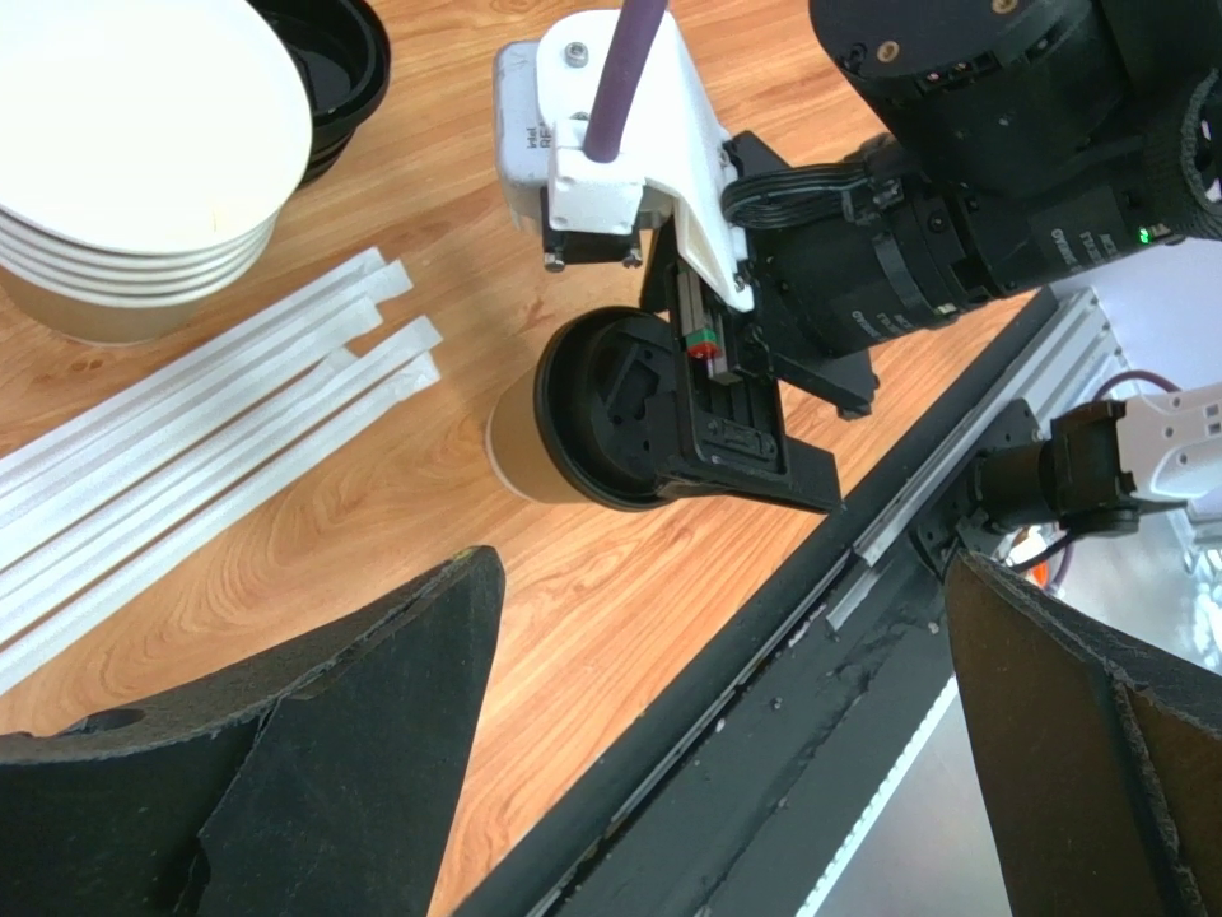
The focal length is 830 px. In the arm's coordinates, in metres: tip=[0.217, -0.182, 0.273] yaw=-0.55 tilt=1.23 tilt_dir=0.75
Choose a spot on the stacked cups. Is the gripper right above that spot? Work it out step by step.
Stacked cups: at (92, 144)
Going straight down, the gripper lands at: (353, 634)
Gap right in the image ~ -0.112 m
Gap up in the image ~ 0.107 m
Image right, in the arm's axes = (cos(yaw), sin(yaw)) = (cos(-0.55), sin(-0.55)) = (0.853, -0.523)
Image up, in the arm's axes = (-sin(yaw), cos(yaw)) = (0.523, 0.853)
Move = gap right * image right + gap up * image up = -0.112 * (0.853, -0.523) + 0.107 * (0.523, 0.853) = (-0.040, 0.150) m
New position = tip + move = (0.217, -0.182) + (-0.040, 0.150) = (0.177, -0.032) m
Distance to move = sqrt((-0.040)**2 + 0.150**2) = 0.155 m
Lined up (within 0.02 m)? 0.155 >= 0.02, so no
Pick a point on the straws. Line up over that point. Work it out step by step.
Straws: at (152, 478)
Going straight down, the gripper lands at: (353, 634)
Gap right in the image ~ -0.083 m
Gap up in the image ~ 0.055 m
Image right, in the arm's axes = (cos(yaw), sin(yaw)) = (cos(-0.55), sin(-0.55)) = (0.853, -0.523)
Image up, in the arm's axes = (-sin(yaw), cos(yaw)) = (0.523, 0.853)
Move = gap right * image right + gap up * image up = -0.083 * (0.853, -0.523) + 0.055 * (0.523, 0.853) = (-0.042, 0.090) m
New position = tip + move = (0.217, -0.182) + (-0.042, 0.090) = (0.175, -0.092) m
Distance to move = sqrt((-0.042)**2 + 0.090**2) = 0.099 m
Already lined up (within 0.02 m)? 0.099 >= 0.02, so no
